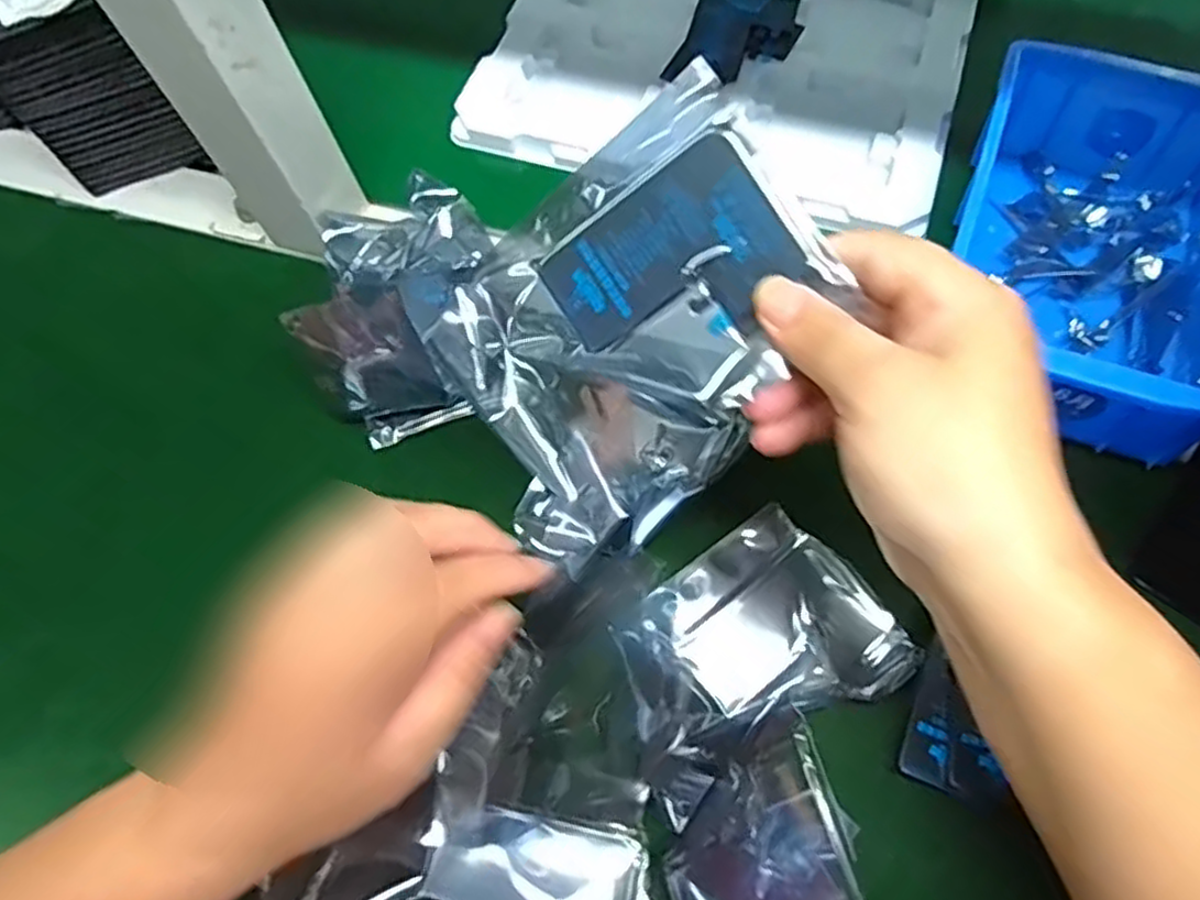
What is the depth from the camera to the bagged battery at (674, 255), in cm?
24.7
